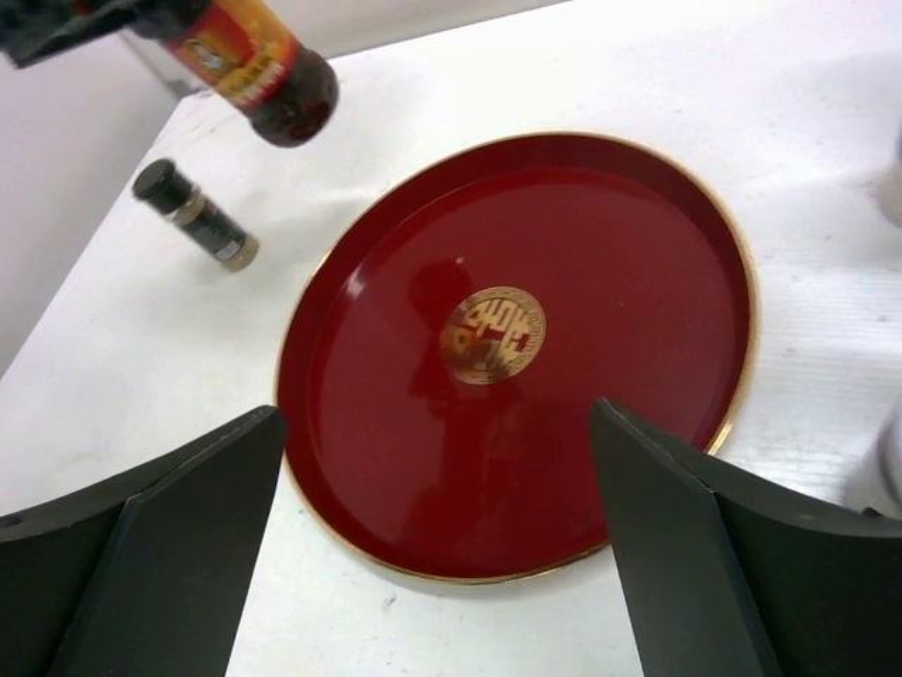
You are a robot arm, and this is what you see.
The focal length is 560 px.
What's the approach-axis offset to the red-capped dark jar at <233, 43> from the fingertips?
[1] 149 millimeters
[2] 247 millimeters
2
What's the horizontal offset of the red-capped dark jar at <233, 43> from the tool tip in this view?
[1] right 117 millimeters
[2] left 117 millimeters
2
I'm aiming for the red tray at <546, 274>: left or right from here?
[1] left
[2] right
2
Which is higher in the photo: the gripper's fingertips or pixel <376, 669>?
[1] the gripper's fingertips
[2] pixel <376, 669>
1
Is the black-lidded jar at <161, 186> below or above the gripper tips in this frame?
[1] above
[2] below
1
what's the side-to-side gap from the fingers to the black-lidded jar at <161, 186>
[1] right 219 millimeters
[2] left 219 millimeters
2
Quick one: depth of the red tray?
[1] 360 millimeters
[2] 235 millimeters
1
